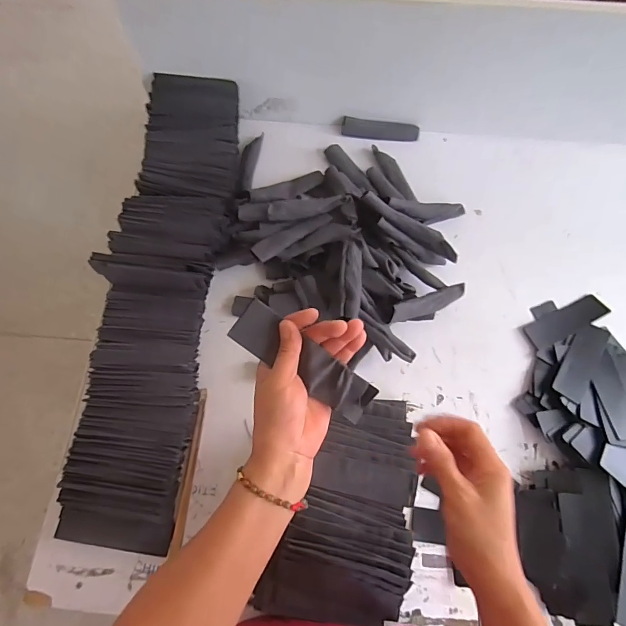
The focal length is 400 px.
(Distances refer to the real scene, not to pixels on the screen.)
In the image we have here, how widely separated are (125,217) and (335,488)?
0.528 meters

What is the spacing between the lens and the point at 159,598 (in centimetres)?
31.0

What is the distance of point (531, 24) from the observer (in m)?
0.781

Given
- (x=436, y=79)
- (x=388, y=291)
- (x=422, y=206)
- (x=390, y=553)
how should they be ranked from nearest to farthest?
1. (x=390, y=553)
2. (x=388, y=291)
3. (x=422, y=206)
4. (x=436, y=79)

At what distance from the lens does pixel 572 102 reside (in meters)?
0.797

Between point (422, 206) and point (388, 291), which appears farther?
point (422, 206)

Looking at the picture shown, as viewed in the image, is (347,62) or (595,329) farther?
(347,62)

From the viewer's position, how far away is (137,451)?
578 millimetres

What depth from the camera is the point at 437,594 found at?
0.555 meters

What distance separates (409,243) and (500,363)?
25.1 centimetres

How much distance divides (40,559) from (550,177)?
103.9 cm

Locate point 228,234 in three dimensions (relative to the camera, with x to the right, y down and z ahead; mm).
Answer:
(-149, -139, 704)

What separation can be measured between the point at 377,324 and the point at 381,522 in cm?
27.1

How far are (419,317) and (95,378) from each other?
1.676ft

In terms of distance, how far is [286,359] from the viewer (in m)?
0.363

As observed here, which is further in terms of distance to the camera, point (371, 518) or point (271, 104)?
point (271, 104)

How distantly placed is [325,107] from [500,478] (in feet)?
3.072

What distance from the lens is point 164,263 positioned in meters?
0.642

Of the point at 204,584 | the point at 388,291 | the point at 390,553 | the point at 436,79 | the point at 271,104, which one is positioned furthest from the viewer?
the point at 436,79

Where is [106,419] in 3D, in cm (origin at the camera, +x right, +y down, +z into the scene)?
(-30.7, 15.8, 59.3)

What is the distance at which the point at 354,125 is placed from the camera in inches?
32.06

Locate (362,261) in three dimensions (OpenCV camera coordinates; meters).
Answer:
(0.078, -0.083, 0.636)

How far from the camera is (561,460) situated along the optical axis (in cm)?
59.6
